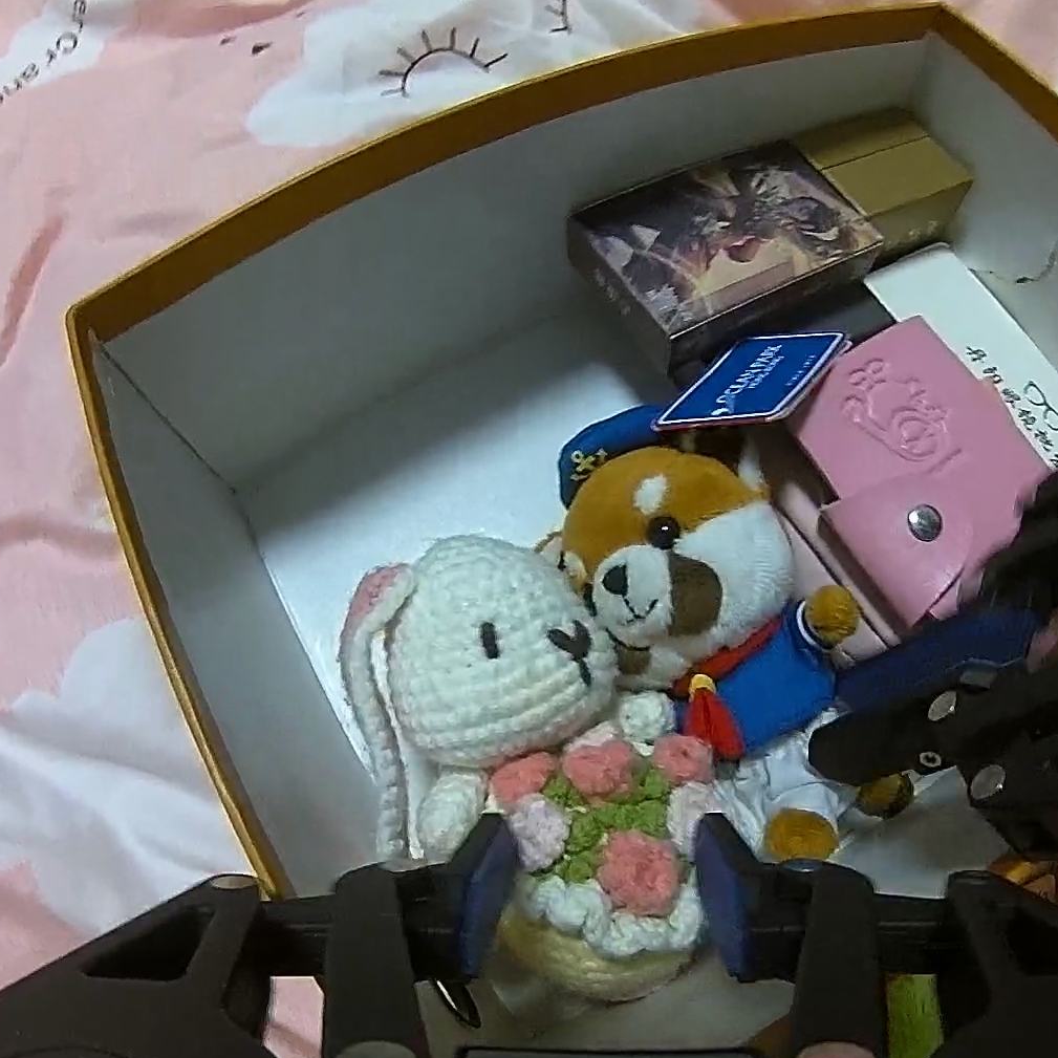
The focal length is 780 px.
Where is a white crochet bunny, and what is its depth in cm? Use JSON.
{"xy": [501, 664], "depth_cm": 17.1}
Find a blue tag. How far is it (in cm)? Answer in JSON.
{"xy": [763, 375], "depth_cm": 20.6}
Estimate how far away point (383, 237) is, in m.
0.191
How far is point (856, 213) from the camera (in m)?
0.227
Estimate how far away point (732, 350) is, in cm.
22.0
